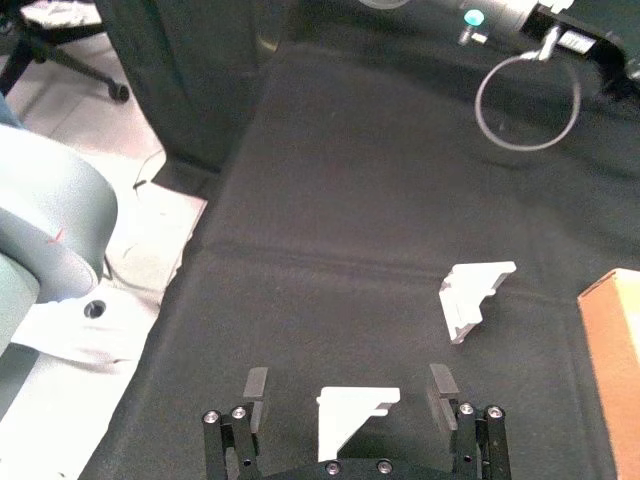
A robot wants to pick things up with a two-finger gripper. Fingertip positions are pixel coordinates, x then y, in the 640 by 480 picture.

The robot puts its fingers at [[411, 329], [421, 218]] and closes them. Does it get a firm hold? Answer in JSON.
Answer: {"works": false, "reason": "misses"}

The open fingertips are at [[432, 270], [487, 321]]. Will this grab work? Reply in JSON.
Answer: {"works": true}

